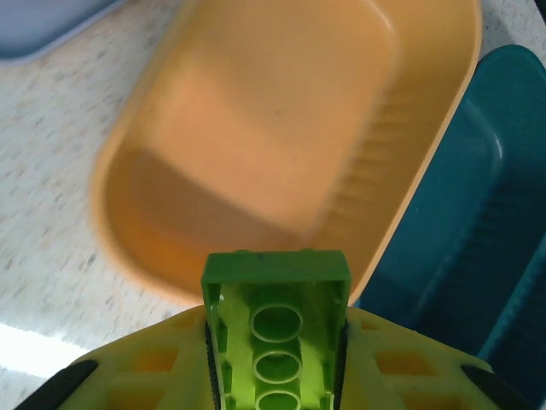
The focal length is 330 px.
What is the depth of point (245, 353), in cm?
8.2
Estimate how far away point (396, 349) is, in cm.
6.8
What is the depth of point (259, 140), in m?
0.227
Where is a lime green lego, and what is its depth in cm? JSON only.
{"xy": [275, 305], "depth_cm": 7.4}
